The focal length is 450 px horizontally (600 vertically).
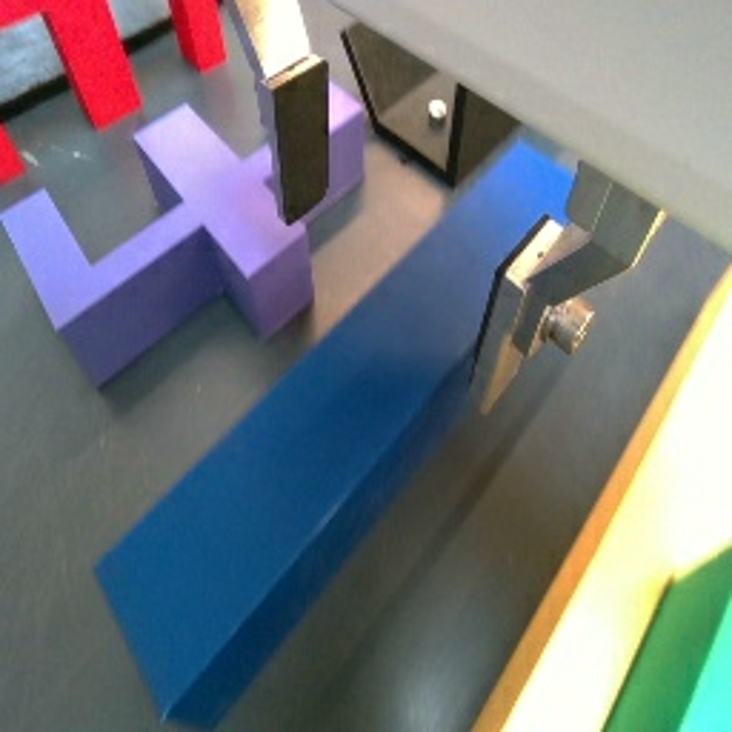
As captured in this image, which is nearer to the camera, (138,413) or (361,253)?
(138,413)

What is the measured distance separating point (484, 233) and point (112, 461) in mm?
158

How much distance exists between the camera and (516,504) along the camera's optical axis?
16.2 cm

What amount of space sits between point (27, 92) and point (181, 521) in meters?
0.28

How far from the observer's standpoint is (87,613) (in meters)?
0.15

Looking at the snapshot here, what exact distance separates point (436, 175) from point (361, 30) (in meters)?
0.08

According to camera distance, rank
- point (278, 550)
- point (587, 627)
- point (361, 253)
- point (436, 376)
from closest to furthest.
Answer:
point (587, 627) → point (278, 550) → point (436, 376) → point (361, 253)

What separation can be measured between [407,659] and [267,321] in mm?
113

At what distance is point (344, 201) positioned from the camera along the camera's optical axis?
23.8 cm

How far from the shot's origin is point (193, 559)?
11.8 cm

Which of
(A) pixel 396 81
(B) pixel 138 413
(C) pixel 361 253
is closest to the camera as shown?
(B) pixel 138 413

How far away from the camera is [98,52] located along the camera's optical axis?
25.5 centimetres

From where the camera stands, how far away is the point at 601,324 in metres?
0.20

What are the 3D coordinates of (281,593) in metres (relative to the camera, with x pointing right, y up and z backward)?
(-0.021, -0.046, -0.122)

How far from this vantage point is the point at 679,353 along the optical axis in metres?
0.19

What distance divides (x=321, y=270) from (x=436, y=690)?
0.14 metres

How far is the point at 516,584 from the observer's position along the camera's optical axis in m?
0.15

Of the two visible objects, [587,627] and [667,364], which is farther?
[667,364]

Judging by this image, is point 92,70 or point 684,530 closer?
point 684,530

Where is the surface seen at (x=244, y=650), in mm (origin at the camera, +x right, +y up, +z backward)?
(-31, -57, -121)

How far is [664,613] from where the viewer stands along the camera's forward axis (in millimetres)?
90

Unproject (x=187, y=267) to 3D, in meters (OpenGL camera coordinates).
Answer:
(-0.073, 0.033, -0.192)

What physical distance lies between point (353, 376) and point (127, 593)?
7.7cm
